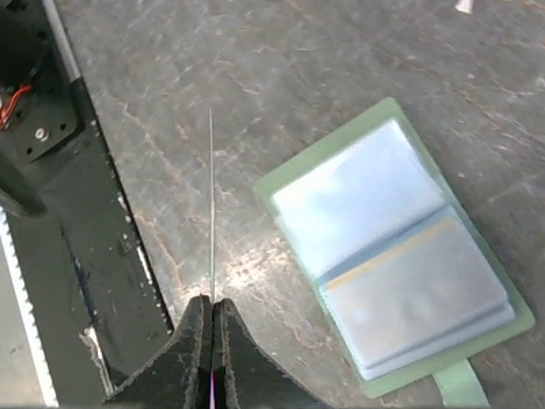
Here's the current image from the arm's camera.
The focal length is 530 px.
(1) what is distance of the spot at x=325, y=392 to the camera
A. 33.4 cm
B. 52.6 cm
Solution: A
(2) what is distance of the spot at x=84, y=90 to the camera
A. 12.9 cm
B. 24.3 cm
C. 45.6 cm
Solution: C
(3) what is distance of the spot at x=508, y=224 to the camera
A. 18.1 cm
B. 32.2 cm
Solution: B
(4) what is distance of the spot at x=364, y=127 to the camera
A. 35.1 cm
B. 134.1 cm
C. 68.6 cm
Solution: A
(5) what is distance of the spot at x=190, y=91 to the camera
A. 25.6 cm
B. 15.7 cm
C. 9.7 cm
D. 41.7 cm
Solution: D
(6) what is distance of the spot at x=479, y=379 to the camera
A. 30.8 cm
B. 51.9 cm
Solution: A
